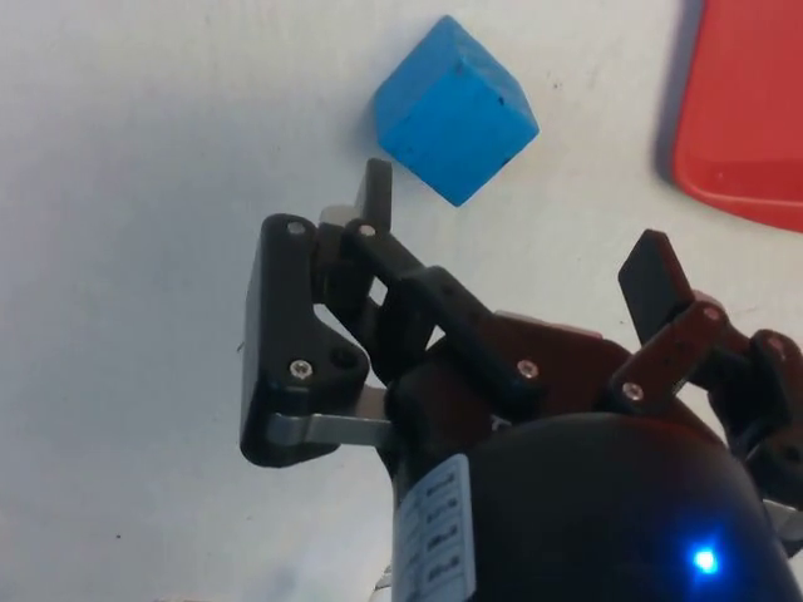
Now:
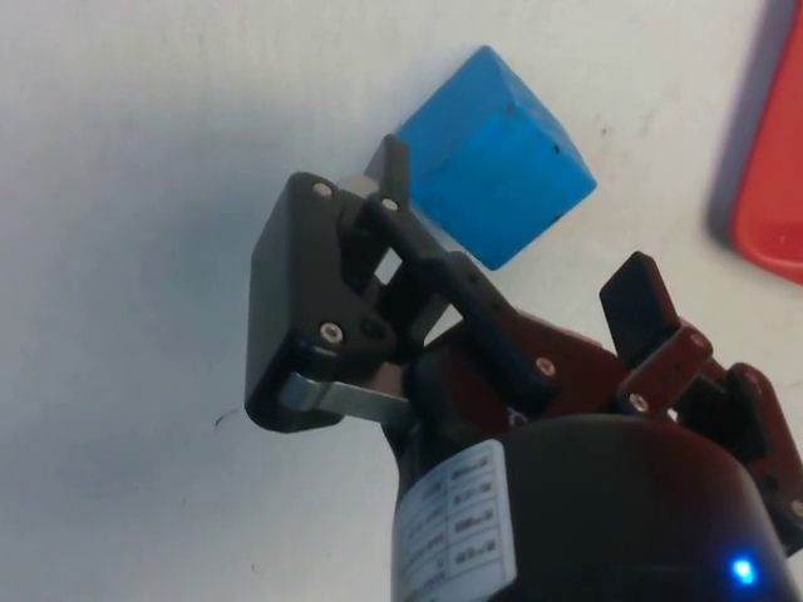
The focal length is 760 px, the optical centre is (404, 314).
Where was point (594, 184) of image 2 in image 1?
[536, 131]
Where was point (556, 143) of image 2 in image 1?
[501, 96]
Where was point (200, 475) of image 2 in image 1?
[227, 396]
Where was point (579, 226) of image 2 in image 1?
[540, 169]
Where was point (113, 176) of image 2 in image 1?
[142, 136]
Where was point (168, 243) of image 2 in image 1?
[190, 193]
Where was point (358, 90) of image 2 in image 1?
[341, 57]
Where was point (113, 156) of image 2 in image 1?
[142, 119]
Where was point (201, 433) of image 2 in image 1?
[226, 358]
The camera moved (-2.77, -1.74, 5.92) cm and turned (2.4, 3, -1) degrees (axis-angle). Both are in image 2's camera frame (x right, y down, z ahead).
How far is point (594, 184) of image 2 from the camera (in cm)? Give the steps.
Same point in image 1: (536, 131)
Lens distortion: small
Corrected for the turn = (536, 131) rotated by (-2.4, -3, 1) degrees = (497, 168)
Disparity in x = 497 - 594 = -97 px
Pixels from centre = 497 - 404 = 93 px
Depth = (focal length * move right - pixels from centre * move ahead) / disparity = (760 * (-2.77) - 93 * 5.92) / (-97) = (-2105.2 - 550.56) / (-97) = -2655.76 / (-97) = 27.4 cm
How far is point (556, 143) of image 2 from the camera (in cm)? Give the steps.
Same point in image 1: (501, 96)
Lens distortion: small
Corrected for the turn = (501, 96) rotated by (-2.4, -3, 1) degrees = (463, 132)
Disparity in x = 463 - 556 = -93 px
Pixels from centre = 463 - 404 = 59 px
Depth = (focal length * move right - pixels from centre * move ahead) / disparity = (760 * (-2.77) - 59 * 5.92) / (-93) = (-2105.2 - 349.28) / (-93) = -2454.48 / (-93) = 26.4 cm
